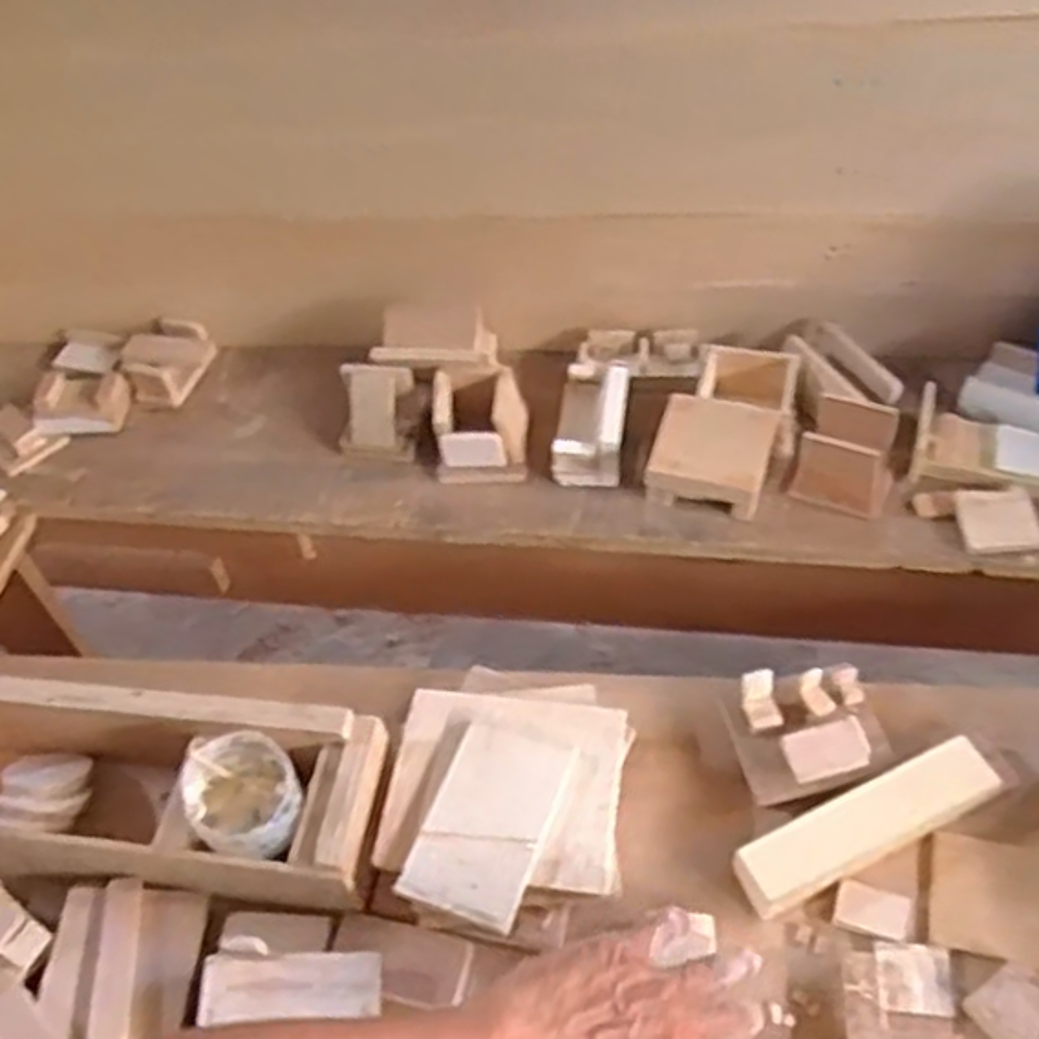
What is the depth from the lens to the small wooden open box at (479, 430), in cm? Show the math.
Edge pixels: (479, 367), (479, 482)
Actual size across the line of sight ~ 9.3 cm
Apparent size = 482 - 367 = 115 px
Focal length ~ 1080 px
Depth = focal length * actual size / apparent size = 1080 * 9.3 / 115 = 87.3 cm
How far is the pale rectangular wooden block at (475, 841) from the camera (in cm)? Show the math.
Edge pixels: (525, 734), (450, 917)
Actual size across the line of sight ~ 11.9 cm
Apparent size = sqrt((525 - 450)**2 + (917 - 734)**2) = 198 px
Depth = focal length * actual size / apparent size = 1080 * 11.9 / 198 = 64.9 cm
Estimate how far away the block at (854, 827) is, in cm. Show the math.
Edge pixels: (743, 891), (990, 759)
Actual size across the line of sight ~ 17.4 cm
Apparent size = sqrt((990 - 743)**2 + (891 - 759)**2) = 280 px
Depth = focal length * actual size / apparent size = 1080 * 17.4 / 280 = 67.1 cm
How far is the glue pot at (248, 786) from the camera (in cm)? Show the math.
Edge pixels: (240, 729), (240, 858)
Actual size across the line of sight ~ 8.0 cm
Apparent size = 858 - 729 = 129 px
Depth = focal length * actual size / apparent size = 1080 * 8.0 / 129 = 67.0 cm
